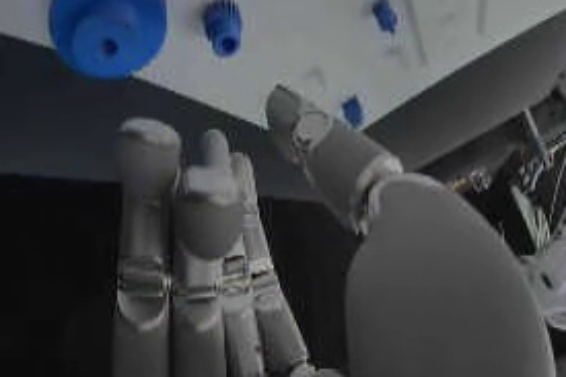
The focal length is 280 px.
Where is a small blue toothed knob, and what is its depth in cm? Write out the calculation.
Pixel: (221, 19)
Opposite edges: (222, 1), (222, 56)
Size in pixels = 56 - 1 = 55 px
Physical size: about 2.5 cm
Depth = focal length * physical size / size in pixels = 280 * 2.5 / 55 = 12.7 cm
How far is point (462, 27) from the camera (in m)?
0.210
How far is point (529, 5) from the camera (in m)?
0.198
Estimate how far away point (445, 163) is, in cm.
130.4
